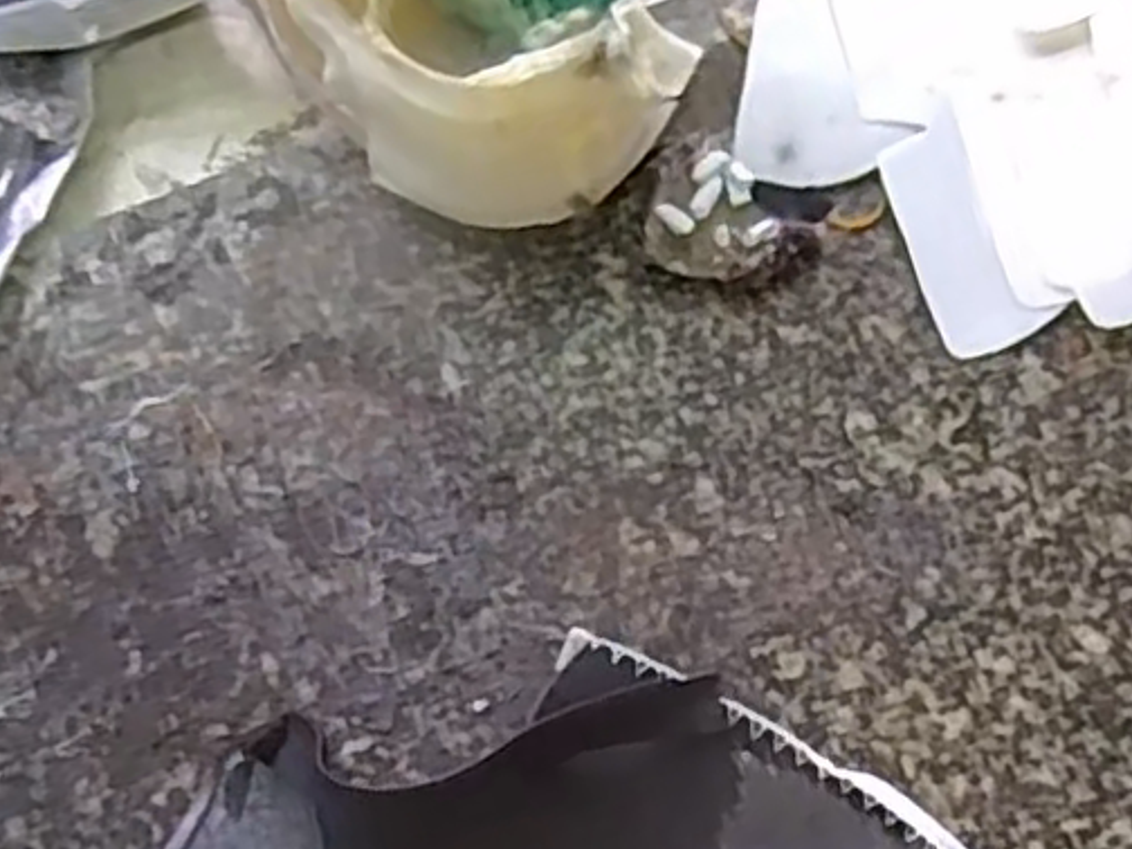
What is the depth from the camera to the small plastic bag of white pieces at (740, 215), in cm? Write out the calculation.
Opposite edges: (646, 208), (825, 208)
Physical size parallel to the image plane: about 5.3 cm
Size in pixels = 825 - 646 = 179 px
Focal length: about 1350 px
Depth = focal length * physical size / size in pixels = 1350 * 5.3 / 179 = 40.0 cm
